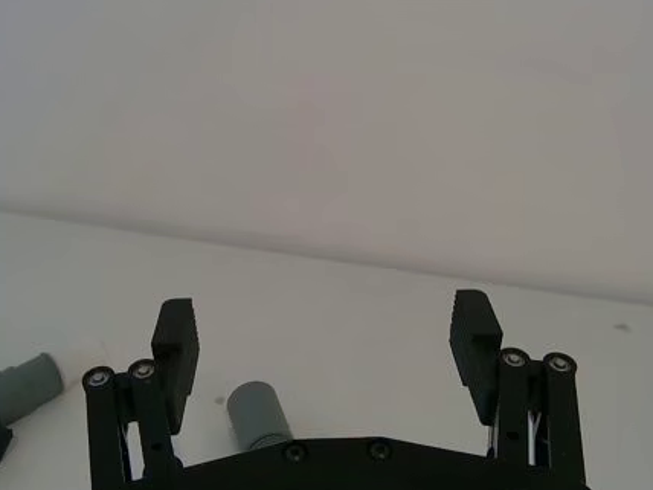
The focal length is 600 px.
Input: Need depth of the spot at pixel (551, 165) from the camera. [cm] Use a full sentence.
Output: The spot at pixel (551, 165) lies at roughly 39.4 centimetres from the camera.
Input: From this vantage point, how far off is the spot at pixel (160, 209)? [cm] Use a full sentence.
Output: The spot at pixel (160, 209) is at a depth of 50.0 centimetres.
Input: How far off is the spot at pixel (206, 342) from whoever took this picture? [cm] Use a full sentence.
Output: The camera sees the spot at pixel (206, 342) at a depth of 37.9 centimetres.
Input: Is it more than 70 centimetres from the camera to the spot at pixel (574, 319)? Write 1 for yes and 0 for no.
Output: 0
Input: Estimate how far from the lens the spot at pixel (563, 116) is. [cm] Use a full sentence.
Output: The spot at pixel (563, 116) sits 37.7 centimetres from the camera.
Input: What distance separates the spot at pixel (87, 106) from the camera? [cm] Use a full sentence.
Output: The estimated depth of the spot at pixel (87, 106) from the camera is 46.7 centimetres.
